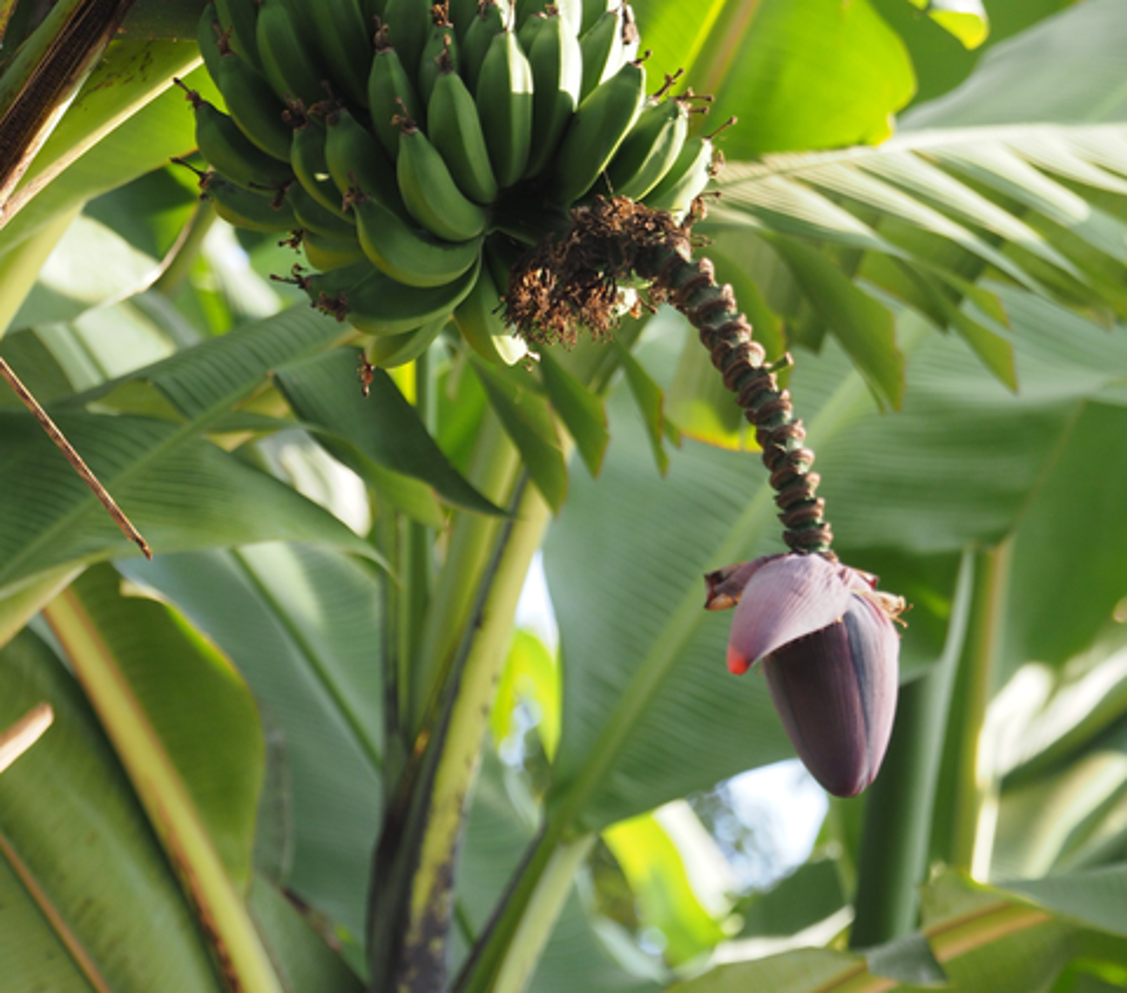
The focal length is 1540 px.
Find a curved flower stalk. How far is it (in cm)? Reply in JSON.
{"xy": [768, 592], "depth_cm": 111.7}
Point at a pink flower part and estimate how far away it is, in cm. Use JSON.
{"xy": [787, 606], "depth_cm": 110.8}
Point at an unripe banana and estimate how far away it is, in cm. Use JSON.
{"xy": [383, 299], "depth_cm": 140.3}
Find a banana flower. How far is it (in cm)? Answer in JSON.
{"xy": [818, 658], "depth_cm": 114.9}
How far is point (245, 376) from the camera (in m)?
1.962
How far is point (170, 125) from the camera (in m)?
1.861
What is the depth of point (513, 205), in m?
1.399
